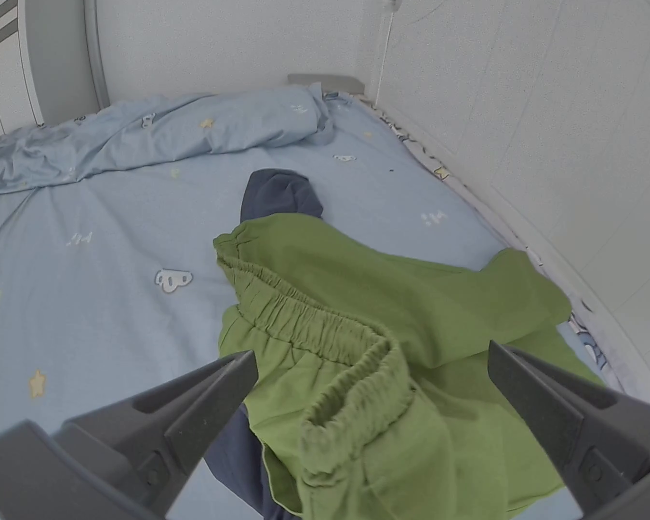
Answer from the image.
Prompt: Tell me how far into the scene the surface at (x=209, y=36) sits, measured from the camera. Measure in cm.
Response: 97.3

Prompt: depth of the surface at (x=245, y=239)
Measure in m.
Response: 0.312

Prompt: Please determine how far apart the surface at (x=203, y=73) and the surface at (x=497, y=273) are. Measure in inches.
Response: 63.8

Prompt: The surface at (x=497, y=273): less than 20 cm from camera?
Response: No.

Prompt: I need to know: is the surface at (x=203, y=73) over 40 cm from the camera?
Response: Yes.

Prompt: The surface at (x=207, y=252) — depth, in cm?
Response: 33.8

